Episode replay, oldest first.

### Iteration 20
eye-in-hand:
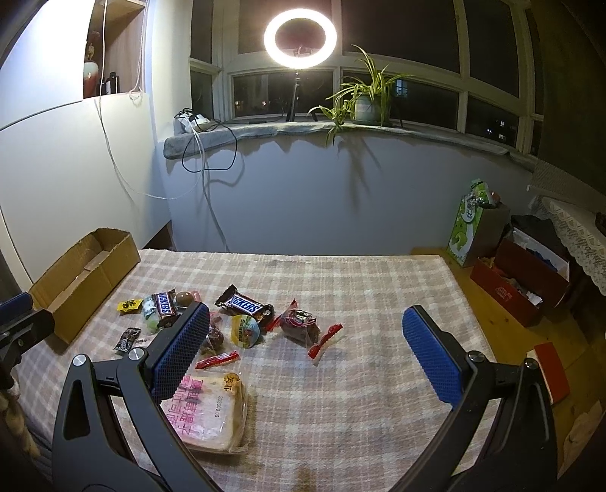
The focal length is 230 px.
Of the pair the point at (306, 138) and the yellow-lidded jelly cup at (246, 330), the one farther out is the point at (306, 138).
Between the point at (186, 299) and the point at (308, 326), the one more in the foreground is the point at (308, 326).

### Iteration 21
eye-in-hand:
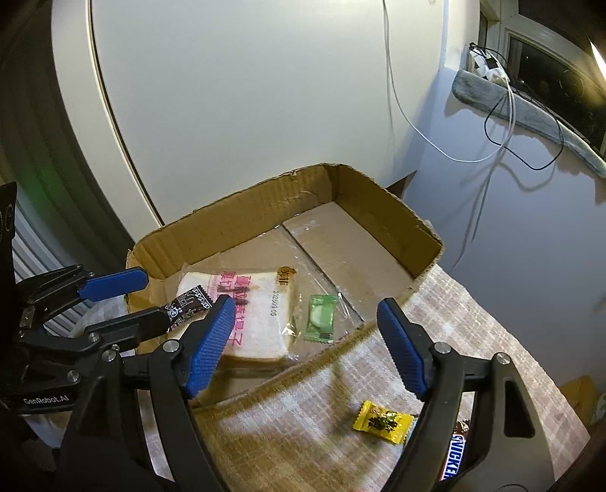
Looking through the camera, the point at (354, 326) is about 19.4 centimeters away.
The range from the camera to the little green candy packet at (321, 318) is 20.0 centimeters.
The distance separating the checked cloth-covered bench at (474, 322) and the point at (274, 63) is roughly 35.4 centimeters.

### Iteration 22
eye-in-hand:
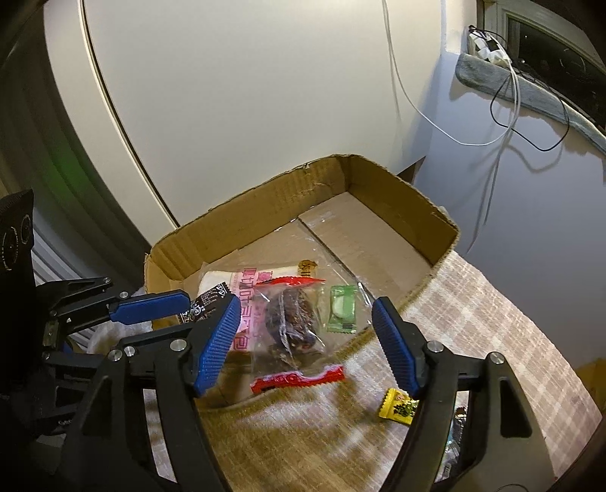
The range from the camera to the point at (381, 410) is 13.7 centimeters.
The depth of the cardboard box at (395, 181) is 22.5 centimeters.

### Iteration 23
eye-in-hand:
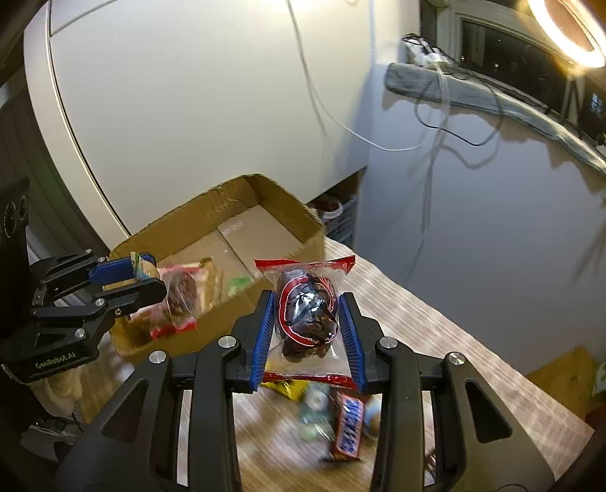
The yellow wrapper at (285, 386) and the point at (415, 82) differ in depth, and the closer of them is the yellow wrapper at (285, 386).
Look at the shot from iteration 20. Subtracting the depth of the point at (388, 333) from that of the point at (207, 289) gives 7.3 centimeters.
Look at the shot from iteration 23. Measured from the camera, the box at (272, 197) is 32.4 centimeters away.
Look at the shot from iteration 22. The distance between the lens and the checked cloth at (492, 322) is 16.9 centimeters.
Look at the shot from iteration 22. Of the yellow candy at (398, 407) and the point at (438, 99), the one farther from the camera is the point at (438, 99).
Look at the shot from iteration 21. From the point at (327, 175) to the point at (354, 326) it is 17.6 centimeters.
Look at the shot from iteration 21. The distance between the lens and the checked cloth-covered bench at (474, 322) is 18.5 centimeters.
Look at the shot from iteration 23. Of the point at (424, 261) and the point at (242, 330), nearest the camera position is the point at (242, 330).
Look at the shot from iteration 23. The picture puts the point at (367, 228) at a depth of 84.0 centimeters.
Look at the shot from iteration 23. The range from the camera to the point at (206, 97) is 27.5 centimeters.
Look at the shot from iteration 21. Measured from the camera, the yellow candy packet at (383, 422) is 13.1 centimeters away.
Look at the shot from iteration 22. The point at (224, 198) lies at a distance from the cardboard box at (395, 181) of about 20.2 centimeters.
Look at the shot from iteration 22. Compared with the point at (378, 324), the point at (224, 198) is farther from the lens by 18.1 centimeters.
